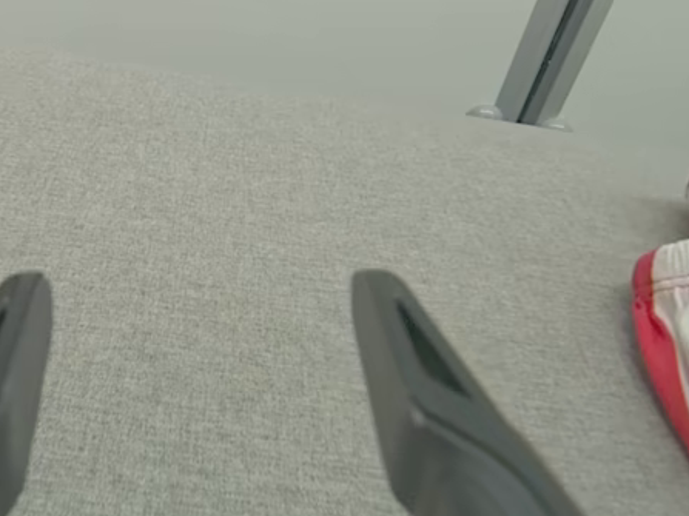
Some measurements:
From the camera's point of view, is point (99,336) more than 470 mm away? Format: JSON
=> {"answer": false}
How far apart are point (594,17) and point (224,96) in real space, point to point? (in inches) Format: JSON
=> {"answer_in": 18.4}
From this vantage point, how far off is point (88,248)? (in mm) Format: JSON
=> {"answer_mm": 257}
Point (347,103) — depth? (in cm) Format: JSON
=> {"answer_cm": 43.3}
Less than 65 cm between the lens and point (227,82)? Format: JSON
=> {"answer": true}
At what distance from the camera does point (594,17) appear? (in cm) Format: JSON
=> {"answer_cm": 74.0}
